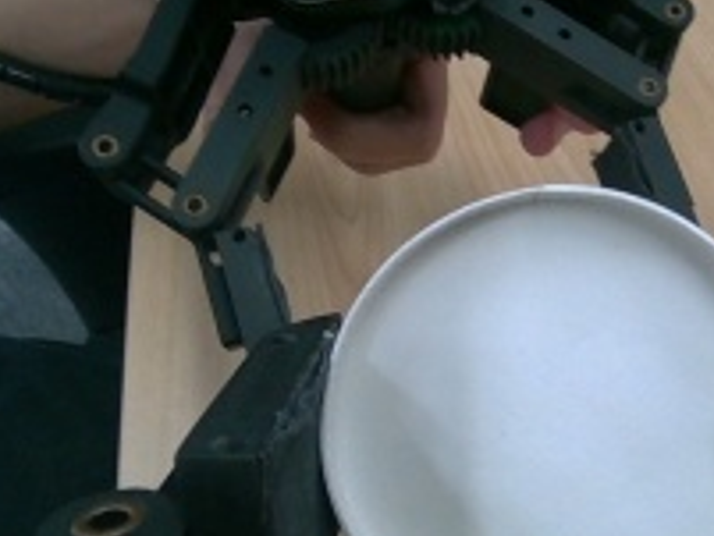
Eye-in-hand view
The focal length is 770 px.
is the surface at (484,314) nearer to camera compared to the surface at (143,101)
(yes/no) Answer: Yes.
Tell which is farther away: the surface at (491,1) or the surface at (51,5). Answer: The surface at (51,5).
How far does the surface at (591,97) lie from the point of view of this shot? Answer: 18.1 centimeters.
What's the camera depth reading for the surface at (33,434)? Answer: 36.4 centimeters.
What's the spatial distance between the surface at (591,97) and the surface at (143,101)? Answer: 10.1 centimeters.
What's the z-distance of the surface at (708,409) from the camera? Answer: 8.1 centimeters.
